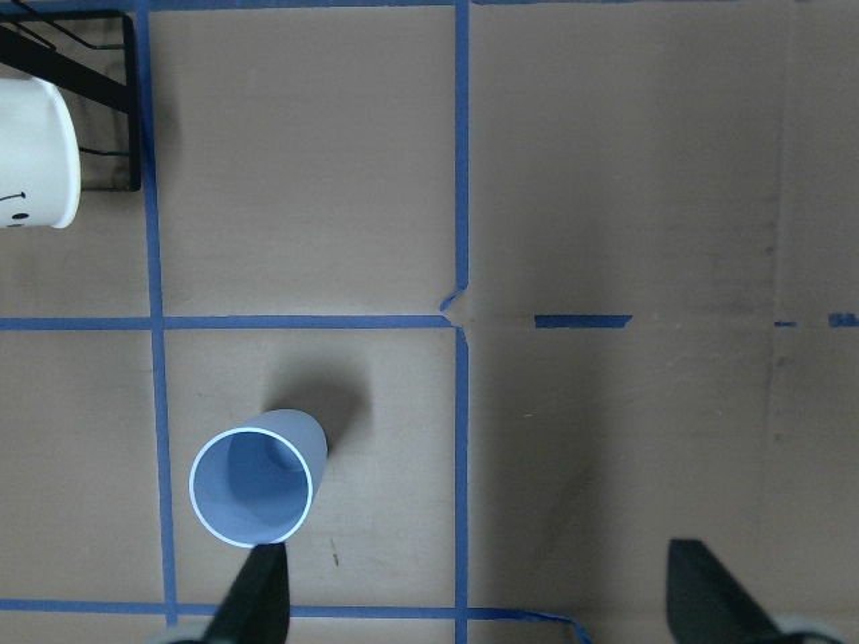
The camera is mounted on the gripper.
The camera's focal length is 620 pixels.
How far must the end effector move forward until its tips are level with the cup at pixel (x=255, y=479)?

Approximately 30.0 cm.

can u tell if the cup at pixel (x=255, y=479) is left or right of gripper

Left.

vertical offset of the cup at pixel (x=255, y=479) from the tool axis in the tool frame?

Down by 9.2 cm.

